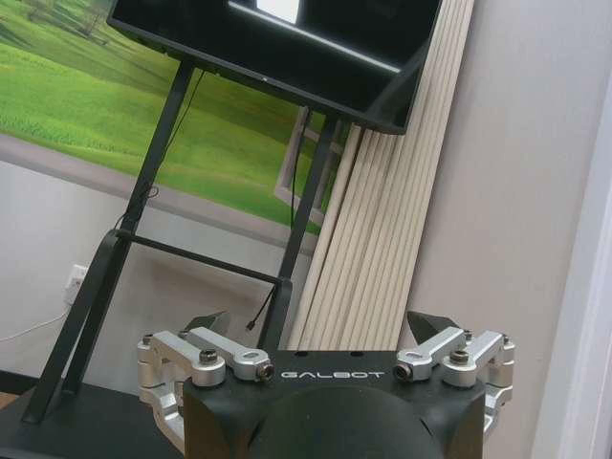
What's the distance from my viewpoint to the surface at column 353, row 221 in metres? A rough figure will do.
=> 1.3 m
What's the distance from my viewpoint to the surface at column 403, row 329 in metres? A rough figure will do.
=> 1.3 m
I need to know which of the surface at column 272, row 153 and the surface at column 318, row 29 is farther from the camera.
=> the surface at column 272, row 153
